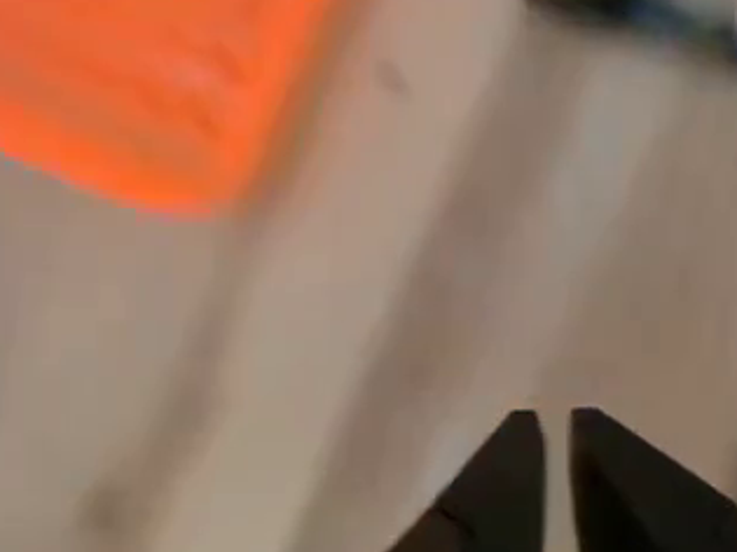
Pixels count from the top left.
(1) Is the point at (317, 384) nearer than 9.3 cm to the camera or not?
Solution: no
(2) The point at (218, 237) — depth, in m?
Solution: 0.221 m
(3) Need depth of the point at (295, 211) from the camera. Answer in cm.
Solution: 21.6 cm
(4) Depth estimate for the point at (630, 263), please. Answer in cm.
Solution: 19.8 cm
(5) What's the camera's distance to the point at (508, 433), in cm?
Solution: 9.4 cm
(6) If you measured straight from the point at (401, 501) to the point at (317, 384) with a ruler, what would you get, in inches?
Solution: 1.6 in
